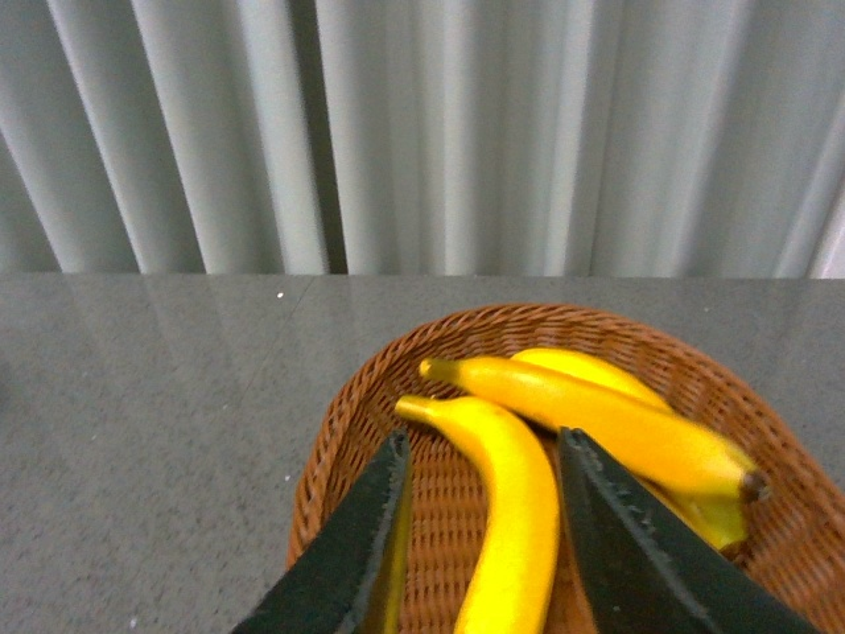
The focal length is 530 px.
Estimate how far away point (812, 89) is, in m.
0.49
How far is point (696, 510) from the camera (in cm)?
26.2
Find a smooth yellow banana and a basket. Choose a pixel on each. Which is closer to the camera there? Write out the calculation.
Smooth yellow banana: at (576, 363), depth ≈ 35.5 cm
Basket: at (794, 555), depth ≈ 24.4 cm
Comparison: 24.4 < 35.5
Closer to the camera: basket
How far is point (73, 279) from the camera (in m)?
0.62
